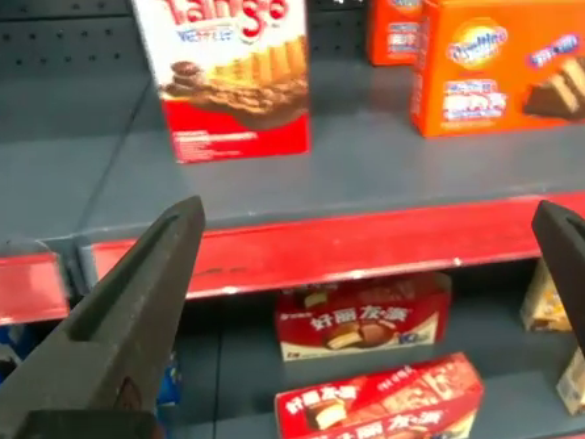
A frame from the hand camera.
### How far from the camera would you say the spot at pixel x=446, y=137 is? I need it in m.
It's roughly 0.329 m from the lens.

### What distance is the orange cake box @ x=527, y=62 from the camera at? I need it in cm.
The depth is 29.7 cm.

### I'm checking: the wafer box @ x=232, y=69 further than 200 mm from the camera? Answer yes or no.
yes

